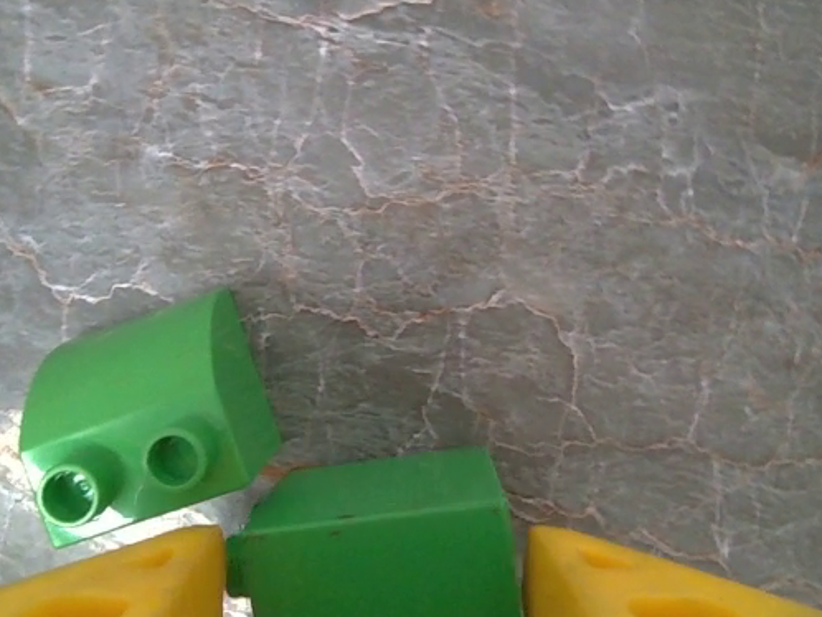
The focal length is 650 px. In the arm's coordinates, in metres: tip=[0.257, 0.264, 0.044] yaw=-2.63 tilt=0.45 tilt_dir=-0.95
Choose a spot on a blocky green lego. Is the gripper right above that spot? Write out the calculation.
Blocky green lego: pixel (378, 586)
Going straight down, the gripper lands at: (379, 557)
Error right in the image ≈ 0.000 m
Error up in the image ≈ -0.002 m
Image right, in the arm's axes = (cos(yaw), sin(yaw)) = (cos(-2.63), sin(-2.63)) = (-0.872, -0.490)
Image up, in the arm's axes = (-sin(yaw), cos(yaw)) = (0.490, -0.872)
Move = error right · image right + error up · image up = 0.000 · (-0.872, -0.490) + (-0.002) · (0.490, -0.872) = (-0.001, 0.002) m
Target = tip + move = (0.257, 0.264) + (-0.001, 0.002) = (0.256, 0.266) m
Distance to move = √((-0.001)² + 0.002²) = 0.002 m
Lined up (within 0.02 m)? 0.002 < 0.02, so yes
